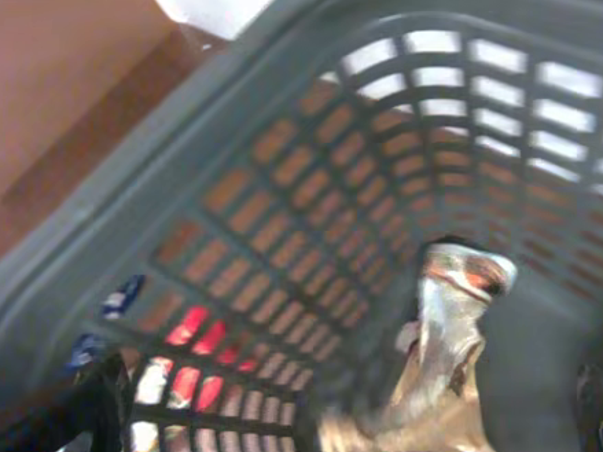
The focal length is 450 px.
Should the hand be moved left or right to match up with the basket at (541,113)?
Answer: right
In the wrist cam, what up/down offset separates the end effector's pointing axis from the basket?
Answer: 2.6 centimetres up
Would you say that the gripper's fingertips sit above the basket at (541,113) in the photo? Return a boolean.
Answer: false
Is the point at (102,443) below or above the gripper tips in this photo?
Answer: below
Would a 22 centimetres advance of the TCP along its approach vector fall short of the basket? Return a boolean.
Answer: false
